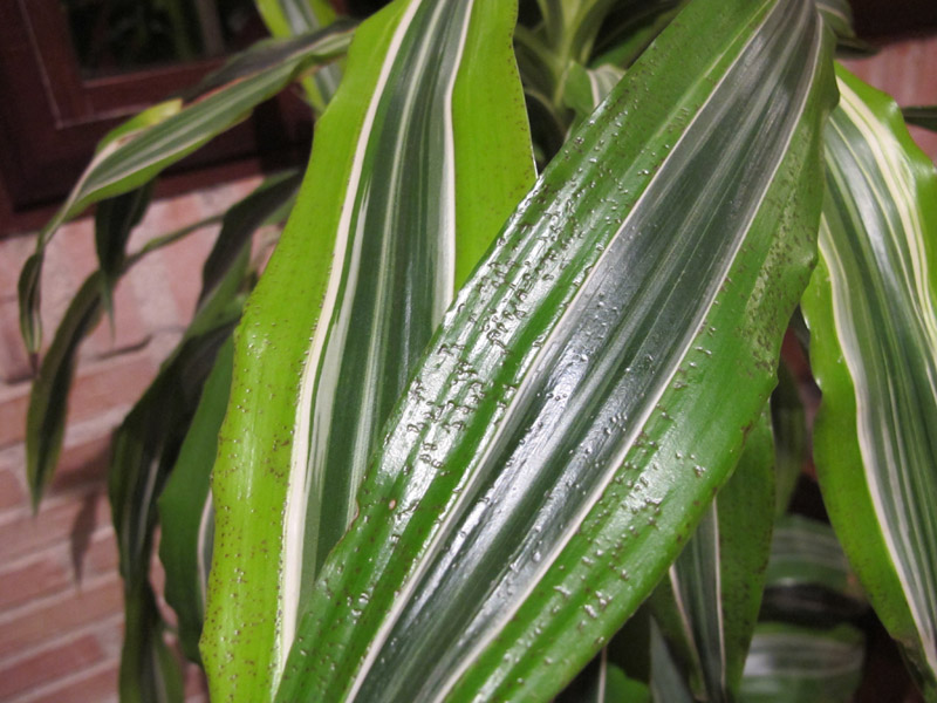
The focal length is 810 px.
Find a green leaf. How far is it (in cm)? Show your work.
Position in the image: (175, 142)
Edges: (20, 275), (346, 25)
Apparent size = sqrt((346 - 20)^2 + (275 - 25)^2) = 411 px
True size: about 33.0 cm
Depth = focal length * true size / apparent size = 810 * 33.0 / 411 = 65.0 cm
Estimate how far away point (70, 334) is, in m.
0.795
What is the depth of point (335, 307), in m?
0.471
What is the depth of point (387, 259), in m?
0.496
